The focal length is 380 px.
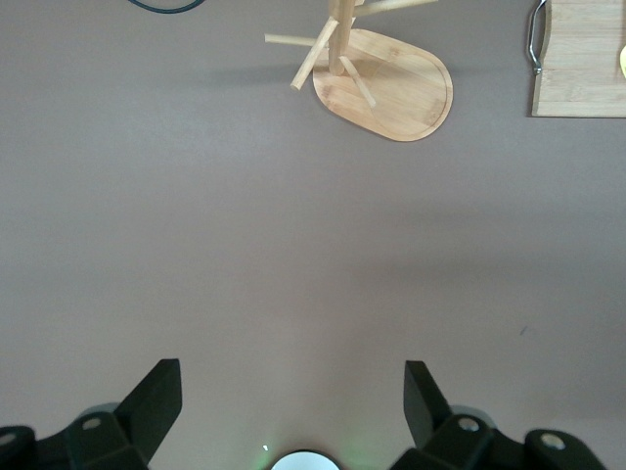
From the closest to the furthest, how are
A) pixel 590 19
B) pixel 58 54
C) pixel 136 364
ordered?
pixel 590 19 < pixel 58 54 < pixel 136 364

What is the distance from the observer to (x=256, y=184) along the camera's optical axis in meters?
0.623

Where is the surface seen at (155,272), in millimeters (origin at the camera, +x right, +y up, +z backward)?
(-280, -58, -657)

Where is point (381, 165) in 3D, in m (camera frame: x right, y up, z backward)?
(0.106, 0.118, -0.612)

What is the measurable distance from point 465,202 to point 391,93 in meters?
0.211

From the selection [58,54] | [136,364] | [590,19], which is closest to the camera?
[590,19]

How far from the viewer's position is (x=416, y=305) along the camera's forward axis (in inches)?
25.86

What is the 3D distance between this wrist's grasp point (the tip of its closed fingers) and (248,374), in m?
0.570

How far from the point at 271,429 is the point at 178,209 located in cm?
44.2

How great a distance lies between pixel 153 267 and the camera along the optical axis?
0.655 metres

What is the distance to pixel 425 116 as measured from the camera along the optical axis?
58.5cm

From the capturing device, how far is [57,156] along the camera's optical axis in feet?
2.038

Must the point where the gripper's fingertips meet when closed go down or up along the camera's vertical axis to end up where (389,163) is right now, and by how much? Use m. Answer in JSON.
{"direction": "up", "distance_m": 0.185}

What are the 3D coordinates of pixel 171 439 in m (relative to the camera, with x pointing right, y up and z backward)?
(-0.278, -0.384, -0.723)

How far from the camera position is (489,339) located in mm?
666

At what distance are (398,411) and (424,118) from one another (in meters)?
0.518

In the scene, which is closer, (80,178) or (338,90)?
(338,90)

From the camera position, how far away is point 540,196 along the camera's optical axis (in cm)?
61.5

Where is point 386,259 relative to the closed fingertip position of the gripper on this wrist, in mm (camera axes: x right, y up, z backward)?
(130, 27, -478)

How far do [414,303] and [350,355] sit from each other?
5.82 inches

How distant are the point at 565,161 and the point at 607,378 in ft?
1.316

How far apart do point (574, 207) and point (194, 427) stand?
78.0cm

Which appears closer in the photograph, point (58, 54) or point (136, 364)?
point (58, 54)

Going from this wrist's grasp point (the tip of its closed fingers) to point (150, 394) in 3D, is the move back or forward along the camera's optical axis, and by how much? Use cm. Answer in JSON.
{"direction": "back", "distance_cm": 4.0}

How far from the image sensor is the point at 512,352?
669mm

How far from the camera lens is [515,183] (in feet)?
2.006
